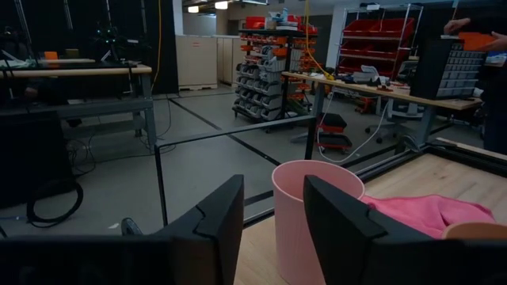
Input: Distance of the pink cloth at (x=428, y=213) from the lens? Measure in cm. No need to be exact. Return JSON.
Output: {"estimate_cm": 43}
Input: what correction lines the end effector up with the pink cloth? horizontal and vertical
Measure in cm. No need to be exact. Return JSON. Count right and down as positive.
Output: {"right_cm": 28, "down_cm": 20}
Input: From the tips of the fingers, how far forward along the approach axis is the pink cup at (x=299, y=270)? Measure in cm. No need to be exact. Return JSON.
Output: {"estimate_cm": 9}
